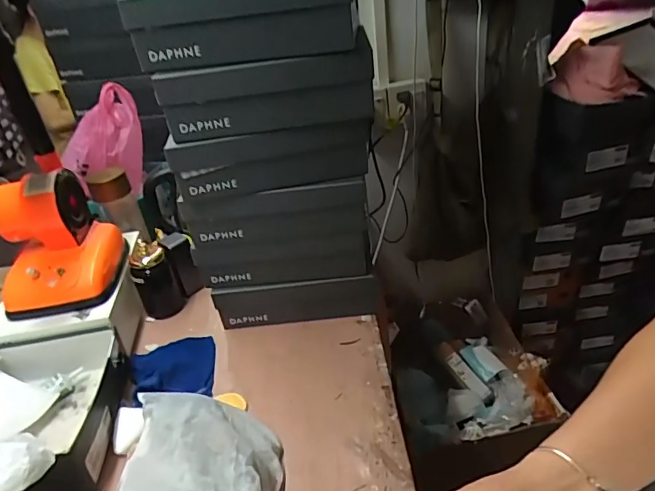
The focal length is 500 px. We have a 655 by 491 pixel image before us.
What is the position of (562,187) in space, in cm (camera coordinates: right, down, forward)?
(55.3, -13.8, 117.5)

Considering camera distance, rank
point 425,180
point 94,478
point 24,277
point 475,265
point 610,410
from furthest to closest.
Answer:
point 475,265 → point 425,180 → point 24,277 → point 94,478 → point 610,410

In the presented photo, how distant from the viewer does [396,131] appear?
3.555 ft

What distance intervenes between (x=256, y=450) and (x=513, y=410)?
0.624m

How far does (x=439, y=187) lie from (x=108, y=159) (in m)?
0.770

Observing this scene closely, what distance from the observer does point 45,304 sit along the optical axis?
2.751ft

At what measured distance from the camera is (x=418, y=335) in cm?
130.4

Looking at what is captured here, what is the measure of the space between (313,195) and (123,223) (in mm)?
510

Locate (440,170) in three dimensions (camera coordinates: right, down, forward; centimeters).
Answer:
(27.3, -18.1, 119.9)

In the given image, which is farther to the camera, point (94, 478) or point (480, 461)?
point (480, 461)

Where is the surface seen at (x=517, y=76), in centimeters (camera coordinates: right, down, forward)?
(43.1, -38.4, 113.4)

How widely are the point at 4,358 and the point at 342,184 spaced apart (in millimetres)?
635

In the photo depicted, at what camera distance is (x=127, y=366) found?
0.845 meters

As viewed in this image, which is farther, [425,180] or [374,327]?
[425,180]

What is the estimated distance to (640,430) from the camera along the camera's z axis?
36.2cm

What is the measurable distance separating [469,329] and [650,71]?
2.470 ft

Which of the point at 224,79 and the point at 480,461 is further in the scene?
the point at 480,461

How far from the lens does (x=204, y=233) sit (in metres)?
0.817

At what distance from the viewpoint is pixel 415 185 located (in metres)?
1.194

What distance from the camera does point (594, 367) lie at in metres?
1.514

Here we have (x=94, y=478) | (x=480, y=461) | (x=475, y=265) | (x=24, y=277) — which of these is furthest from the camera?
(x=475, y=265)

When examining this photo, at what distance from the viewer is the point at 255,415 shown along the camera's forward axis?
2.483 feet

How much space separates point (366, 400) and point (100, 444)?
1.293ft
